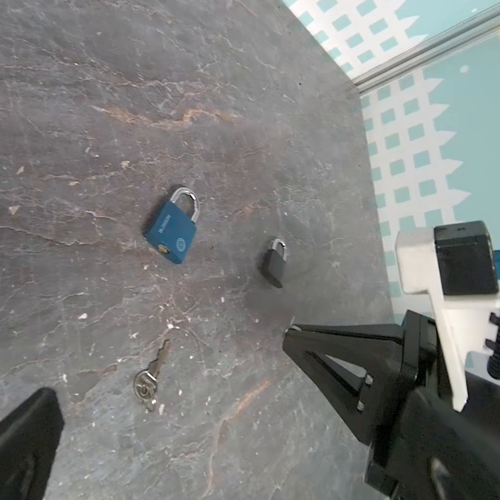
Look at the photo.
To make the centring error on the key @ (147, 379) worse, should the camera be rotated left or right?
right
If the black padlock @ (273, 267) and the key @ (147, 379) exchange spots in this image, where does the key @ (147, 379) sit relative to the black padlock @ (273, 267), left or right?
right
Sliding the blue padlock @ (170, 233) toward the black padlock @ (273, 267)? Push it left or right, as the camera sees it?
right
At a constant speed, which of the black padlock @ (273, 267) or the key @ (147, 379) would the camera reach sooner if heading straight for it?
the key
